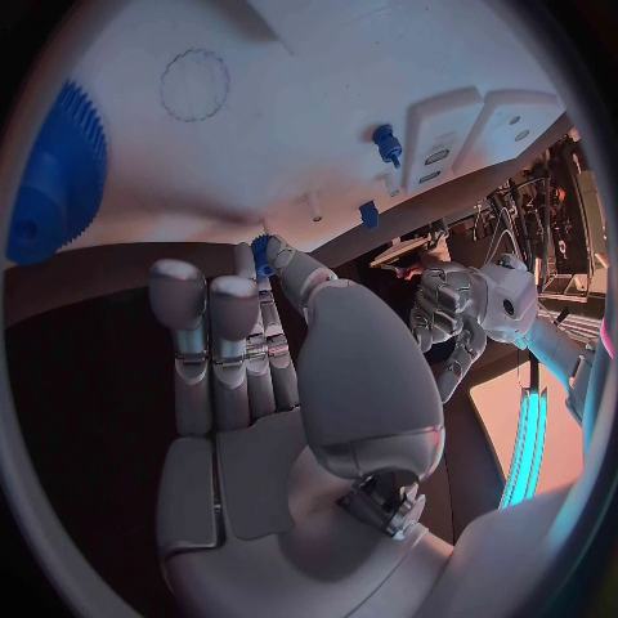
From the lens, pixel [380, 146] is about 8.4 cm away.
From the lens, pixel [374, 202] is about 18.3 cm away.
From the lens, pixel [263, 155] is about 7.6 cm away.
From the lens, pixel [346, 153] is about 9.7 cm away.
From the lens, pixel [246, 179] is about 8.8 cm away.
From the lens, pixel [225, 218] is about 11.2 cm away.
